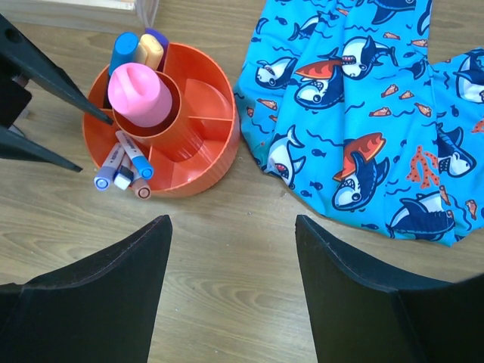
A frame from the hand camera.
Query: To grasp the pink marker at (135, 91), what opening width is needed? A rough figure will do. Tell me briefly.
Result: Just about 50 mm.
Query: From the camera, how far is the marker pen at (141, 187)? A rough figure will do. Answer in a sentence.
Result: It's roughly 236 mm from the lens.
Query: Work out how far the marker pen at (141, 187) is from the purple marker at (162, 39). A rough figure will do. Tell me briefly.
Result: ~138 mm
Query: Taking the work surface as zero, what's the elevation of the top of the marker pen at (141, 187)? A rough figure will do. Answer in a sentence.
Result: It reaches 129 mm.
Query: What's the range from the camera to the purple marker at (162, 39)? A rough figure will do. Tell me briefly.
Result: Approximately 267 mm.
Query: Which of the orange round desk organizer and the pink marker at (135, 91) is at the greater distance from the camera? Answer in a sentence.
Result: That's the orange round desk organizer.
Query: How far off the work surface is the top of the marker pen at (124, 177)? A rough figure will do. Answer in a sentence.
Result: It reaches 121 mm.
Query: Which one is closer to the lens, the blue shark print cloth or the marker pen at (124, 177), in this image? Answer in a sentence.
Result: The marker pen is in front.
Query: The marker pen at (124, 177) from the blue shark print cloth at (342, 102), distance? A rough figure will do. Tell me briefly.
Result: 242 mm
